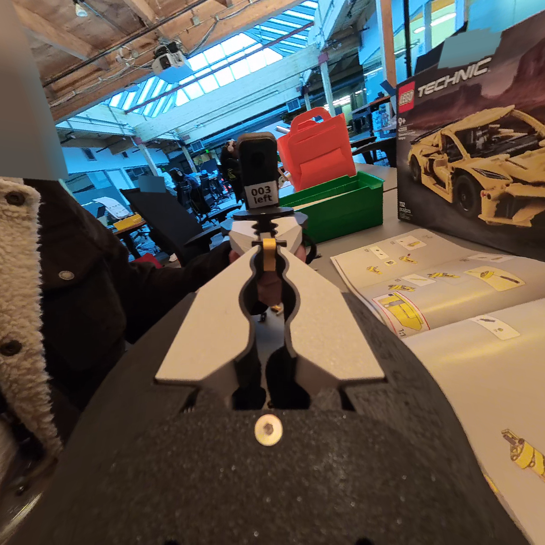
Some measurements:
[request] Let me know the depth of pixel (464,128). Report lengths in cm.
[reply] 32.8
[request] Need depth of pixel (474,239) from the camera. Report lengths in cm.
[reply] 36.9
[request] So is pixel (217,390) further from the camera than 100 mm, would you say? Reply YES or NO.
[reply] NO
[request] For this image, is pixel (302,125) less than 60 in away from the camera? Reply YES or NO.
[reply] YES
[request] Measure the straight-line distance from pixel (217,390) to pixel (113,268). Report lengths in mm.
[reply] 390
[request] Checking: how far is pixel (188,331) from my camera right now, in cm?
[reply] 7.8
